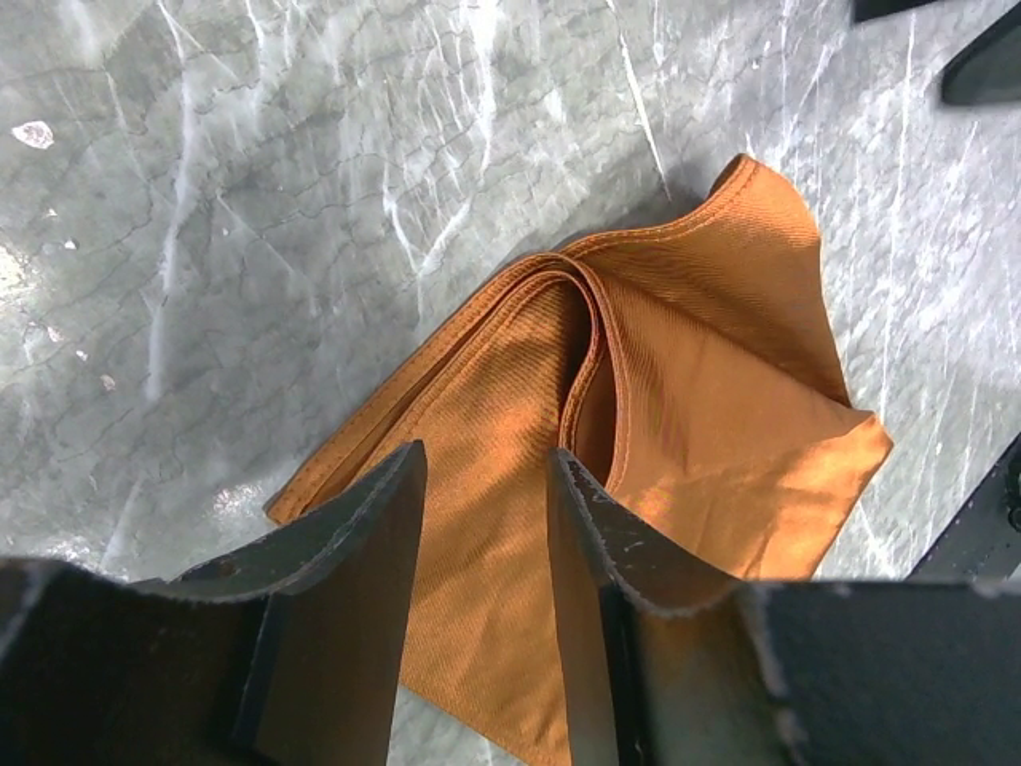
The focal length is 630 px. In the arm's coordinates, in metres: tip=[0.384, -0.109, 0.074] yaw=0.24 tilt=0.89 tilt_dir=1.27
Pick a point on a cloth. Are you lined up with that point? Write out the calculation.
Cloth: pixel (664, 351)
Going straight down, the gripper lands at: (391, 417)
Error right in the image ≈ 0.099 m
Error up in the image ≈ 0.018 m
Image right, in the arm's axes = (cos(yaw), sin(yaw)) = (cos(0.24), sin(0.24)) = (0.971, 0.238)
Image up, in the arm's axes = (-sin(yaw), cos(yaw)) = (-0.238, 0.971)
Move = error right × image right + error up × image up = 0.099 × (0.971, 0.238) + 0.018 × (-0.238, 0.971) = (0.092, 0.041) m
Target = tip + move = (0.384, -0.109) + (0.092, 0.041) = (0.476, -0.068) m
Distance to move = √(0.092² + 0.041²) = 0.101 m
Lined up (within 0.02 m)? 0.101 ≥ 0.02, so no
